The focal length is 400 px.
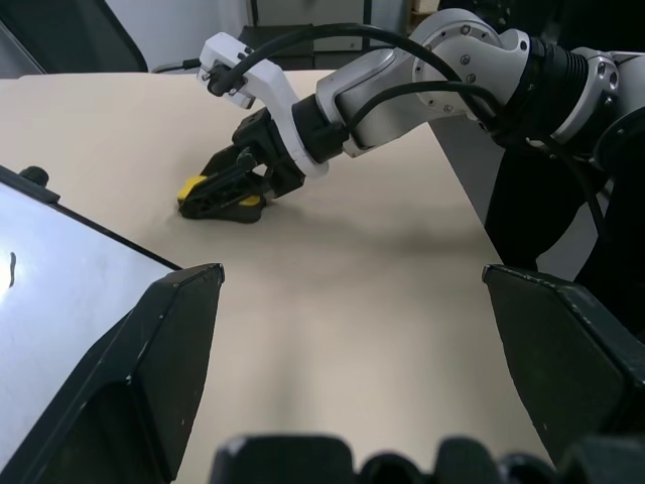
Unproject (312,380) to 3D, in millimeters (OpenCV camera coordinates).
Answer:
(-5, 80, 232)

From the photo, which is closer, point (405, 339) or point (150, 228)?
point (405, 339)

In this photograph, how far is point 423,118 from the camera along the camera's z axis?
27.0 cm

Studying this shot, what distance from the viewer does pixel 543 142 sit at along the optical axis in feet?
0.863

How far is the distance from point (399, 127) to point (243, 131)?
115 millimetres

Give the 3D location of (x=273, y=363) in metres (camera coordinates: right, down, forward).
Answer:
(-0.029, 0.073, 0.241)

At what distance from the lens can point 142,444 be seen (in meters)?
0.064

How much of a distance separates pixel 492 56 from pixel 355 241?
0.520 feet

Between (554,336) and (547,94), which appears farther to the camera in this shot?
(547,94)

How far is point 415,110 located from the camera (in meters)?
0.265

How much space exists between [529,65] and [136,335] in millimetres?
263

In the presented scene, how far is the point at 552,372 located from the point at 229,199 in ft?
0.914

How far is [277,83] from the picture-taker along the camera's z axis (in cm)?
26.2

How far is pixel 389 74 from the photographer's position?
0.249 meters

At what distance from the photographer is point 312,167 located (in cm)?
28.9

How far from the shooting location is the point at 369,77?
25.6cm

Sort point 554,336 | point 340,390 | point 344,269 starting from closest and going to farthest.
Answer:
point 554,336
point 340,390
point 344,269

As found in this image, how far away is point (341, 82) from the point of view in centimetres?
26.2

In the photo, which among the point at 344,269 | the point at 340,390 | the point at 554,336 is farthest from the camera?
the point at 344,269

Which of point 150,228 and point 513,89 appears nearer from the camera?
point 513,89

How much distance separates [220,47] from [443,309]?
8.76 inches

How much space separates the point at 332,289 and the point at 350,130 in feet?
0.365

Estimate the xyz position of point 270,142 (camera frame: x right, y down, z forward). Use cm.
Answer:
(-3.8, -7.4, 29.0)
